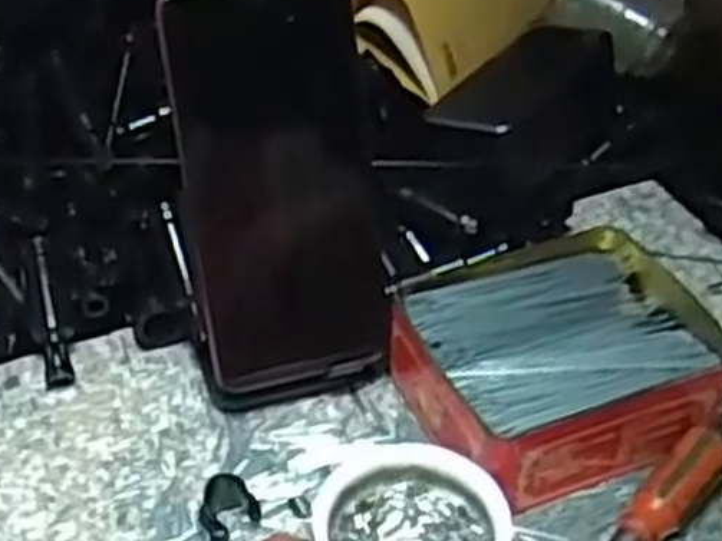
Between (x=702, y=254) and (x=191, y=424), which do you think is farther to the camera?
(x=702, y=254)

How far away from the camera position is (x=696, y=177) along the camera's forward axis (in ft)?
2.043

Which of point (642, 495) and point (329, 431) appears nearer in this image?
point (642, 495)

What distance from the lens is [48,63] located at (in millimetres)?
549

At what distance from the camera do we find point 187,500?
0.462 metres

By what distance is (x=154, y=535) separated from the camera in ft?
1.472

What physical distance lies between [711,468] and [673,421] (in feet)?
0.095

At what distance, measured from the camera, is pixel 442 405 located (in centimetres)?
46.0

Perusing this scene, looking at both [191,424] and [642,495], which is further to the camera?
[191,424]

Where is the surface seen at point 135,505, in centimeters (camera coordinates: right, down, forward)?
(-9.1, 9.5, 46.0)

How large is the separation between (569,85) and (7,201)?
305mm

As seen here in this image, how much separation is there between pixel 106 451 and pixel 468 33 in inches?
12.06

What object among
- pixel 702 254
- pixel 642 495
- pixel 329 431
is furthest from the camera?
pixel 702 254

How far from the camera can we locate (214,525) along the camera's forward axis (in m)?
0.444

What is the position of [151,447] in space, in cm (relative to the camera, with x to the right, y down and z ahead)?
(-8.9, 7.5, 48.4)

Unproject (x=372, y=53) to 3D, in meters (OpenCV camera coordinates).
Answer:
(0.006, -0.112, 0.589)

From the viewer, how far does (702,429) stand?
46.4 cm

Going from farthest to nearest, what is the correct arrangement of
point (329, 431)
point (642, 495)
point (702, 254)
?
1. point (702, 254)
2. point (329, 431)
3. point (642, 495)

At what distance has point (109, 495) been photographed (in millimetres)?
464

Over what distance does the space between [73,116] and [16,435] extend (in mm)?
154

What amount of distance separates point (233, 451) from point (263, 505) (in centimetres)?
3.4

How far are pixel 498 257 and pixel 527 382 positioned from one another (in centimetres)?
6.6

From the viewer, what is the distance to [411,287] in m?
0.498
